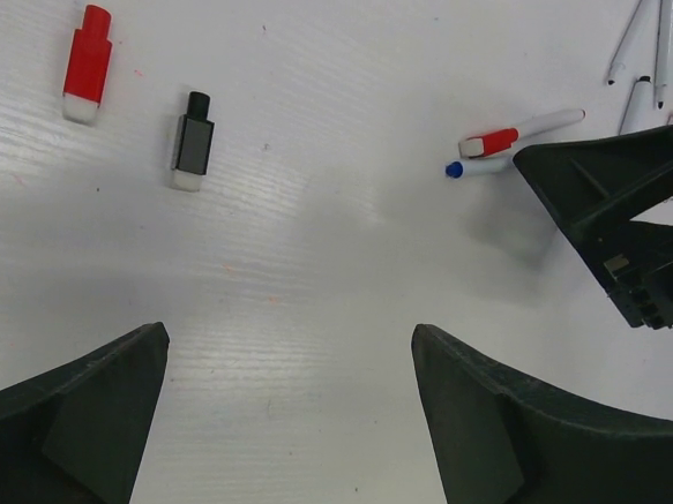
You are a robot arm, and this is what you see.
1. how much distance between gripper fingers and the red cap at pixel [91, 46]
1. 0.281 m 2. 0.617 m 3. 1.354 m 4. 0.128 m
4. 0.128 m
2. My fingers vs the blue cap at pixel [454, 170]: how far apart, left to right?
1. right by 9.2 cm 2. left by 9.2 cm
1. right by 9.2 cm
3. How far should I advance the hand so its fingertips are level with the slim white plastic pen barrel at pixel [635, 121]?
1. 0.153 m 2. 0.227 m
2. 0.227 m
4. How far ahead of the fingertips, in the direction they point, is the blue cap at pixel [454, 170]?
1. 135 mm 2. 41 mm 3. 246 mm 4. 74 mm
1. 135 mm
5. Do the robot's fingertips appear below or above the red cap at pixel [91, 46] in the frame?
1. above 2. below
2. below
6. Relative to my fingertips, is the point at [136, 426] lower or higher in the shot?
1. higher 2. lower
2. lower
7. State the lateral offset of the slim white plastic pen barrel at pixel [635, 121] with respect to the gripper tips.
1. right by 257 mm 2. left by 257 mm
1. right by 257 mm
